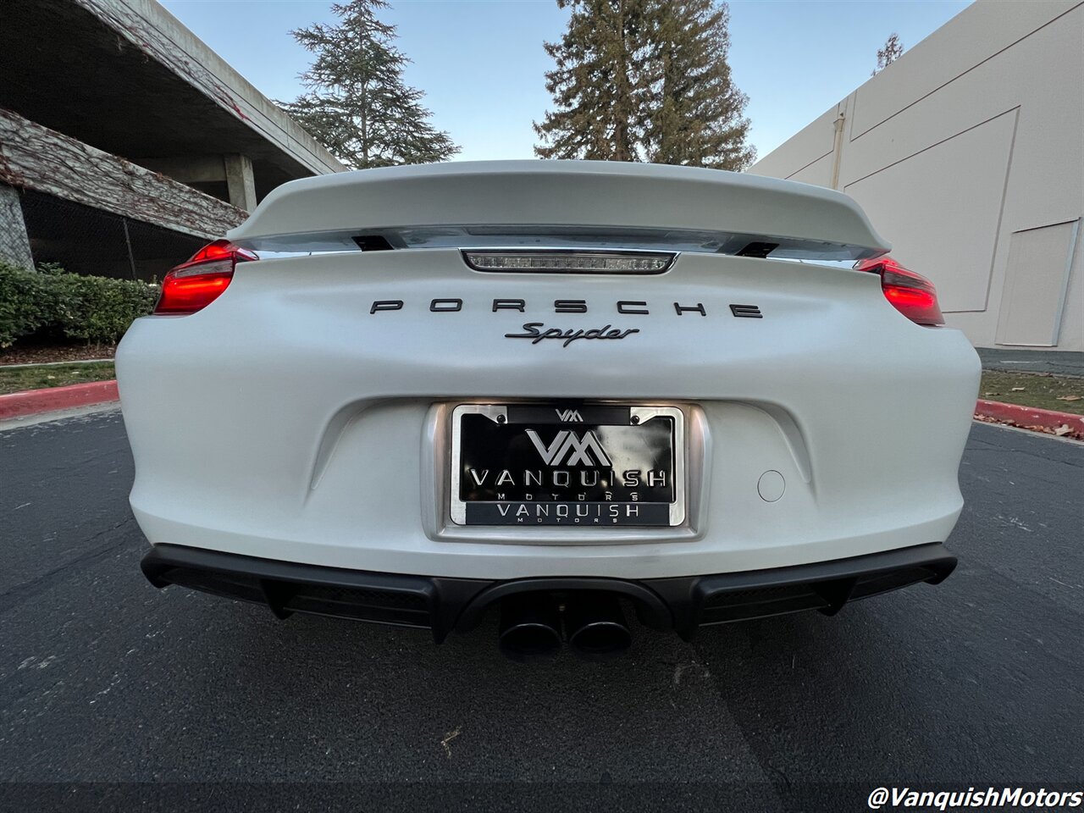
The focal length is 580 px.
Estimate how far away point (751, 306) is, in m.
1.03
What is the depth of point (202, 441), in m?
1.04
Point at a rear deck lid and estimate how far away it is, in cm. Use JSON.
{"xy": [564, 209], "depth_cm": 107.6}
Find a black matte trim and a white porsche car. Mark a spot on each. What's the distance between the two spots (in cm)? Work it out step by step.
Black matte trim: at (486, 594), depth ≈ 97.4 cm
White porsche car: at (546, 402), depth ≈ 99.2 cm
Offset across the image ≈ 33.7 cm
Depth offset = 99.2 - 97.4 = 1.8 cm
Straight-line distance = √(offset across the image² + depth offset²) = √(33.7² + 1.8²) = 33.7 cm
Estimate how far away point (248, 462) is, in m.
1.01
